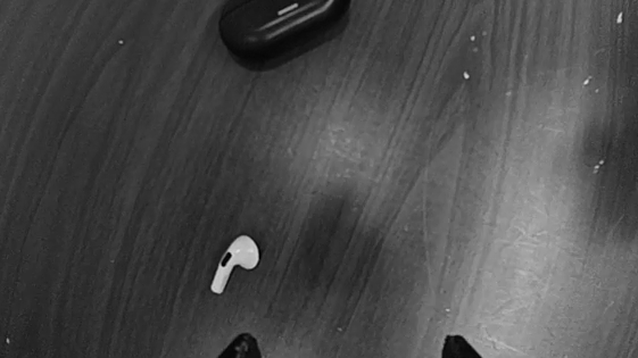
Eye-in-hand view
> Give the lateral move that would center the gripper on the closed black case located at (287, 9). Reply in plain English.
In the left-right direction, the closed black case located at (287, 9) is displaced from the claw by 29 mm to the left.
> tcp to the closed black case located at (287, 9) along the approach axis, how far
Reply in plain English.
For the fingertips to be even with the closed black case located at (287, 9), the arm must advance 115 mm.
